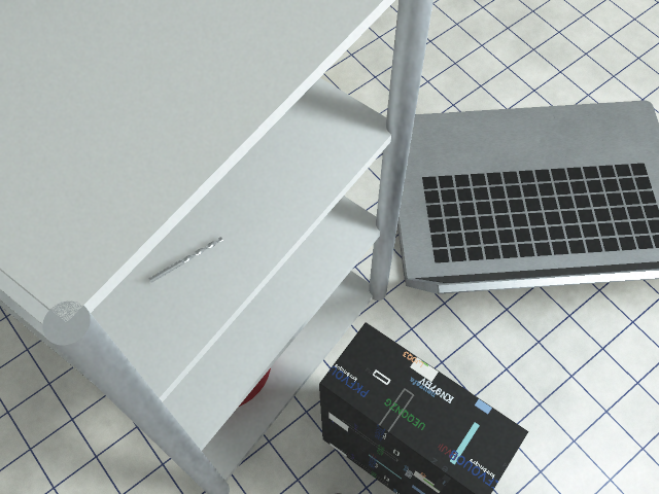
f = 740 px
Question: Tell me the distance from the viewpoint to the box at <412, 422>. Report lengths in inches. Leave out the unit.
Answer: 21.5

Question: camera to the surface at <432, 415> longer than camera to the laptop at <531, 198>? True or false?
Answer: false

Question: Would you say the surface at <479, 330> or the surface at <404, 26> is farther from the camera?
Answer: surface at <479, 330>

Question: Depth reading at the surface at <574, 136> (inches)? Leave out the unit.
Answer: 34.9

